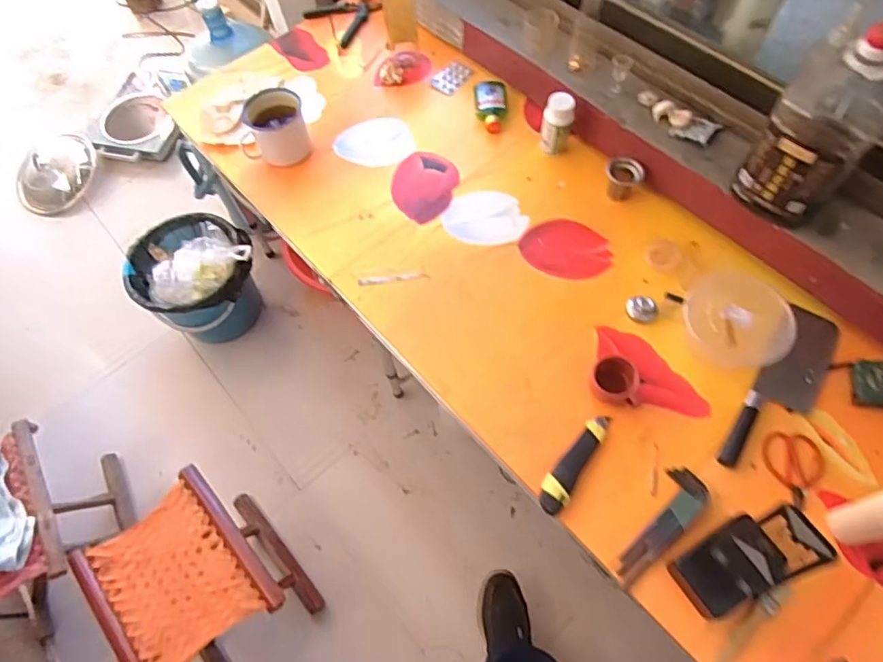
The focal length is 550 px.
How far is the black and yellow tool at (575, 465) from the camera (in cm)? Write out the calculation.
Edges: (600, 416), (545, 512)
True span across the line of sight ≈ 15.2 cm
Span in pixels = √((600 - 545)² + (512 - 416)²) = 111 px
Depth = focal length × true span / span in pixels = 550 × 15.2 / 111 = 75.3 cm
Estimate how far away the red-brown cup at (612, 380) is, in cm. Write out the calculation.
Edges: (615, 355), (615, 404)
True span across the line of sight ≈ 7.1 cm
Span in pixels = 404 - 355 = 49 px
Depth = focal length × true span / span in pixels = 550 × 7.1 / 49 = 79.7 cm
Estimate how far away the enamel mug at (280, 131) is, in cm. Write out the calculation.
Edges: (277, 87), (277, 167)
True span across the line of sight ≈ 14.7 cm
Span in pixels = 167 - 87 = 80 px
Depth = focal length × true span / span in pixels = 550 × 14.7 / 80 = 101.1 cm
